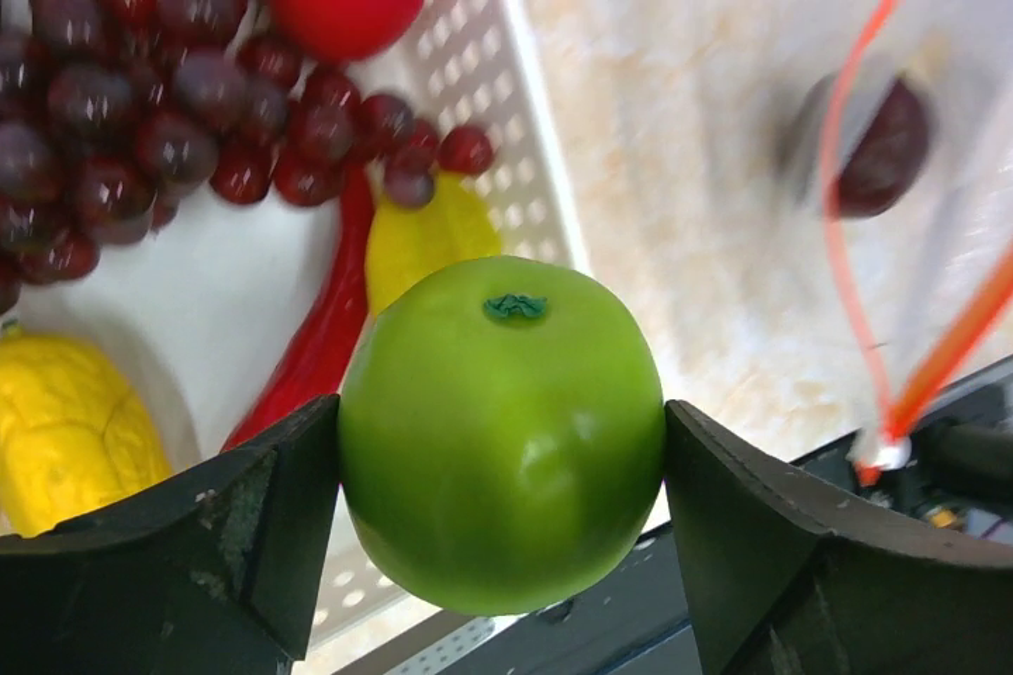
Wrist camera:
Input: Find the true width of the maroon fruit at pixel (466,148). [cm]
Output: 1.9
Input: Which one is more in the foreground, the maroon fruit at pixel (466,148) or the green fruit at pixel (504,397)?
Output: green fruit
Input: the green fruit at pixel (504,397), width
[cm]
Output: 6.6
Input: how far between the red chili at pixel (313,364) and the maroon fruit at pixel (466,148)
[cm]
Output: 9.8
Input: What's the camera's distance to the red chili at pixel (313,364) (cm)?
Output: 22.8
